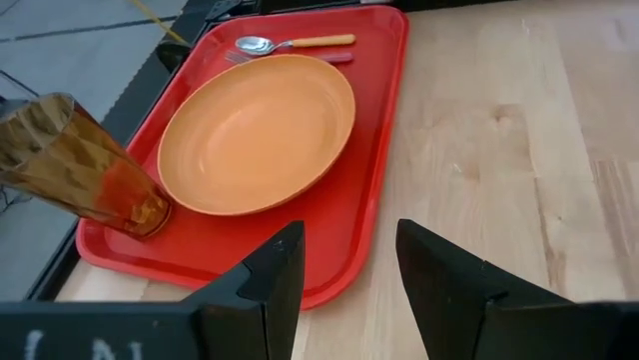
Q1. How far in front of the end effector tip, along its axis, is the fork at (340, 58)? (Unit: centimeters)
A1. 40.8 cm.

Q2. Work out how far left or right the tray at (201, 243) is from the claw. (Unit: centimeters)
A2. 14.5 cm left.

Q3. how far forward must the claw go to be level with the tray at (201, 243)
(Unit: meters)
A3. 0.216 m.

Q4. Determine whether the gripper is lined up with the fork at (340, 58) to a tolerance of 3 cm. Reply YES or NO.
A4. NO.

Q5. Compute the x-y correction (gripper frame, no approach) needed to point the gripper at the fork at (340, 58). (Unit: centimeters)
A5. 1.6 cm right; 6.6 cm up.

